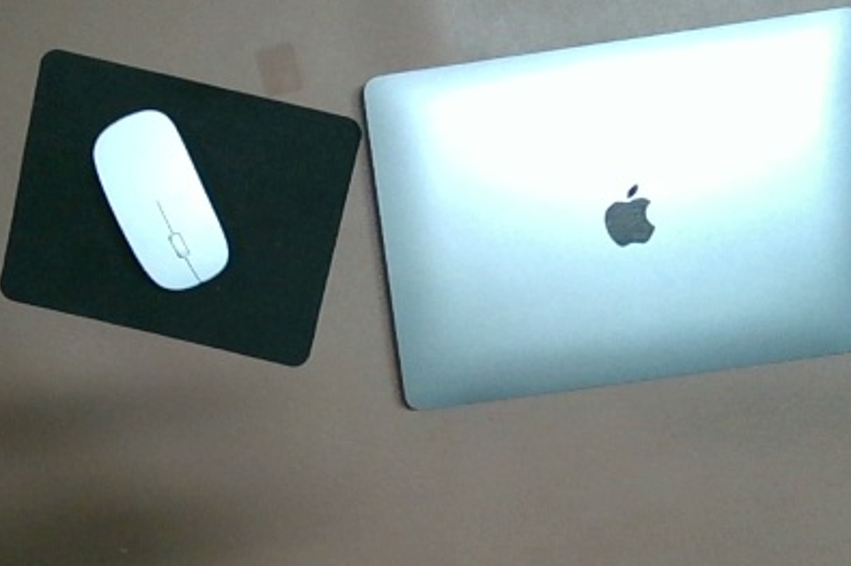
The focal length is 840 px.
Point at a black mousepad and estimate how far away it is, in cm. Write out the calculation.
Position in the image: (272, 160)
Edge pixels: (22, 172), (335, 244)
Apparent span = √((335 - 22)² + (244 - 172)²) = 321 px
Actual span ≈ 20.5 cm
Depth = focal length · actual span / apparent span = 840 · 20.5 / 321 = 53.6 cm
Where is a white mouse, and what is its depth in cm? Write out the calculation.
Position in the image: (143, 164)
Edge pixels: (122, 120), (197, 284)
Apparent span = √((197 - 122)² + (284 - 120)²) = 180 px
Actual span ≈ 11.0 cm
Depth = focal length · actual span / apparent span = 840 · 11.0 / 180 = 51.3 cm
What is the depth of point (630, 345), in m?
0.530
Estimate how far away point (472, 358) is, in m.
0.535
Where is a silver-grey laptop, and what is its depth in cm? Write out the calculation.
Position in the image: (628, 211)
Edge pixels: (609, 43), (656, 377)
Apparent span = √((656 - 609)² + (377 - 43)²) = 337 px
Actual span ≈ 21.0 cm
Depth = focal length · actual span / apparent span = 840 · 21.0 / 337 = 52.3 cm
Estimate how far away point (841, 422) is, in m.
0.539
